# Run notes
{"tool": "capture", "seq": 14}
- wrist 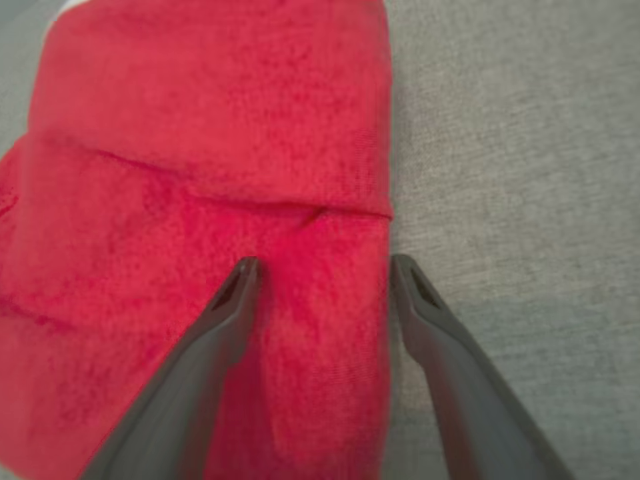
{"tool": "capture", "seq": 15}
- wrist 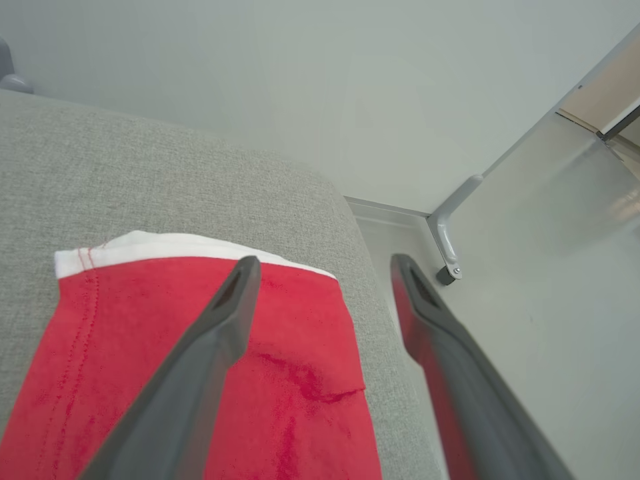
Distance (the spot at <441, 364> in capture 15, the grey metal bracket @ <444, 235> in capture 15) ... 951 mm.
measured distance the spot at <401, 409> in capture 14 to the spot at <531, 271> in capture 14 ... 58 mm.
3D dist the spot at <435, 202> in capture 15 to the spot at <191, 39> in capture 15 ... 713 mm.
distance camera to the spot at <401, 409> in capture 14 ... 101 mm.
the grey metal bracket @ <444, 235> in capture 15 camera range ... 962 mm.
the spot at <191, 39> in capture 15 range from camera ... 487 mm.
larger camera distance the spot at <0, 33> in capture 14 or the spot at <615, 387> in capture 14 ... The spot at <0, 33> in capture 14.
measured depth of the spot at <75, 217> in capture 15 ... 191 mm.
